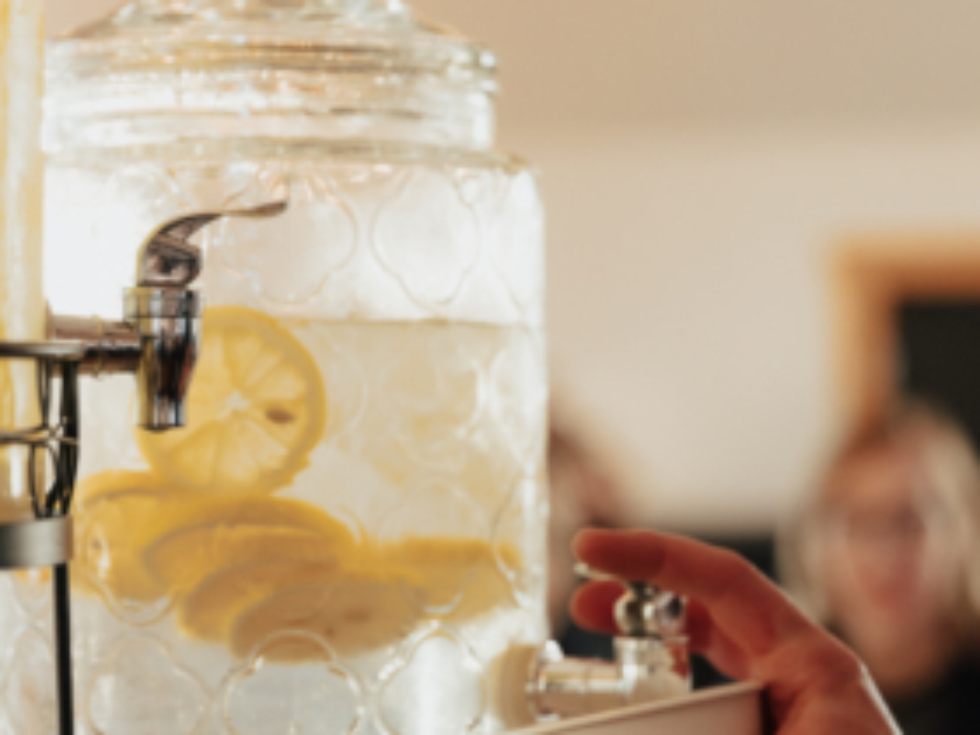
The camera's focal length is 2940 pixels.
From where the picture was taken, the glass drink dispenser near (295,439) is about 84cm away.
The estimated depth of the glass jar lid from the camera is 89cm.
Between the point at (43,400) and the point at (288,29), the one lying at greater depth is the point at (288,29).
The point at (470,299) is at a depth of 88cm.
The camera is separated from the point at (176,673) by 83cm.
